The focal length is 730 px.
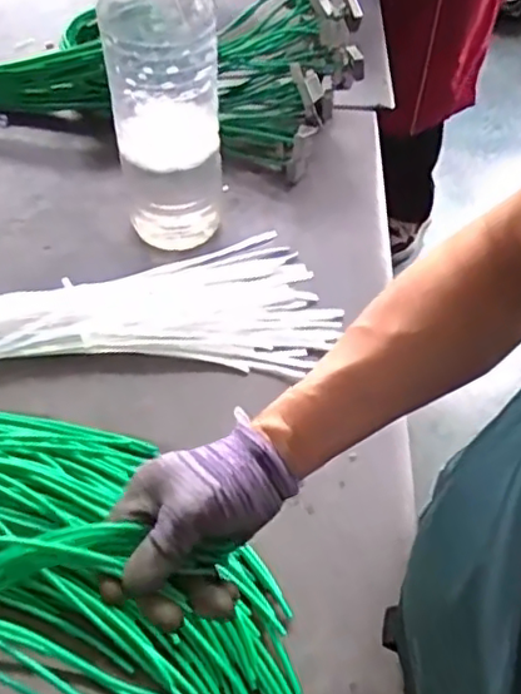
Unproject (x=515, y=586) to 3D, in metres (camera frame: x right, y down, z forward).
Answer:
(0.100, 0.094, 0.287)

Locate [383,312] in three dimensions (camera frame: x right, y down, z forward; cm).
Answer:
(7.8, -2.2, 46.0)

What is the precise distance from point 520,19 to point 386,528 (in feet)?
7.12

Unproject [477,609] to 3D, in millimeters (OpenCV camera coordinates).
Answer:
(92, 111, 310)

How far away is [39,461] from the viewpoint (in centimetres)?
58.5

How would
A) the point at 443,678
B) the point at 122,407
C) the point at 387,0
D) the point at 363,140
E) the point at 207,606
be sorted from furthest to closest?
the point at 387,0 > the point at 363,140 > the point at 122,407 > the point at 207,606 > the point at 443,678

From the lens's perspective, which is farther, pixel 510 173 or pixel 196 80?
pixel 510 173

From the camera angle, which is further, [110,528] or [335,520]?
[335,520]

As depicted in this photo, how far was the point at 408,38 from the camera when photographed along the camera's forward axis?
3.956ft

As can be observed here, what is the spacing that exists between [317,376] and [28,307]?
344 millimetres

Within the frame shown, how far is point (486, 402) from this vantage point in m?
0.63

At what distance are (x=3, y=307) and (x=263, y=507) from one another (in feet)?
1.21

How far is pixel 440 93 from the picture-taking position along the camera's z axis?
134.9 centimetres

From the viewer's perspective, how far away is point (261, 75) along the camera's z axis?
2.810ft

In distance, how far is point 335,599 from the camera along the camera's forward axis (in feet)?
1.84

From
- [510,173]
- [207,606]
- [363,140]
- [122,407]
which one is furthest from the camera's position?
[510,173]

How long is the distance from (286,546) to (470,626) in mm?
276

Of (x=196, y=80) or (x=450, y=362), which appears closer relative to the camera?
(x=450, y=362)

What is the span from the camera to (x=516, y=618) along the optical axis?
0.926 ft

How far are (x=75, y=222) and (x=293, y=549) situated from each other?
434mm

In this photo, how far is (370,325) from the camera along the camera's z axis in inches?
18.25

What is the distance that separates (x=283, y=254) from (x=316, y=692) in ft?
1.35

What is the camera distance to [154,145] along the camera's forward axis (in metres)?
0.67
